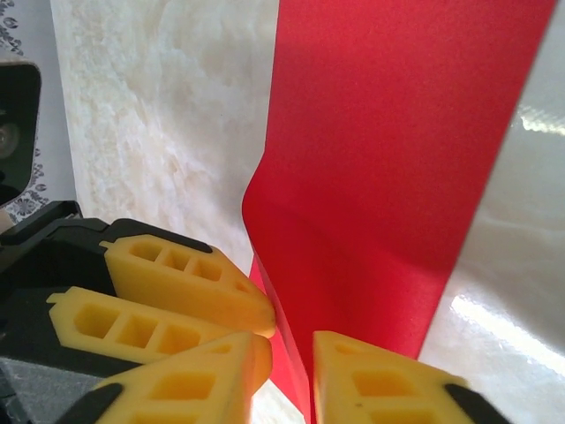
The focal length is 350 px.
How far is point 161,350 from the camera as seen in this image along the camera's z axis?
0.10 m

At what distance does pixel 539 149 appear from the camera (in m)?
0.08

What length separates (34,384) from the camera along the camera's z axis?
0.267 ft

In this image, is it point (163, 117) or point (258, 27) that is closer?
point (258, 27)

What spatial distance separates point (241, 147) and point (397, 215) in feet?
0.30

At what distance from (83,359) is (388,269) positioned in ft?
0.31

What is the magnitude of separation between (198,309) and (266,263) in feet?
0.13

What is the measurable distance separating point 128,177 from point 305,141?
0.24 m

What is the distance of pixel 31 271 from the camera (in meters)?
0.12

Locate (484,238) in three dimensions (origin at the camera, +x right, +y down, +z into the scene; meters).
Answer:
(0.056, 0.006, 0.096)

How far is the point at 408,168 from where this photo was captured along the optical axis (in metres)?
0.11

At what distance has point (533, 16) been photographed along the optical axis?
0.08 m

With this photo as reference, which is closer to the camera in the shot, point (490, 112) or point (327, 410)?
point (327, 410)

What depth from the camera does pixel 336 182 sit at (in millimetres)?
133

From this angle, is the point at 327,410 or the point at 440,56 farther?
the point at 440,56

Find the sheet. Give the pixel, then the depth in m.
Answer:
(291, 265), 0.147 m

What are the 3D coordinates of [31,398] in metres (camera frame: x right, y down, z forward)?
(-0.060, 0.043, 0.082)

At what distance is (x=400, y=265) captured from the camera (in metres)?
0.12
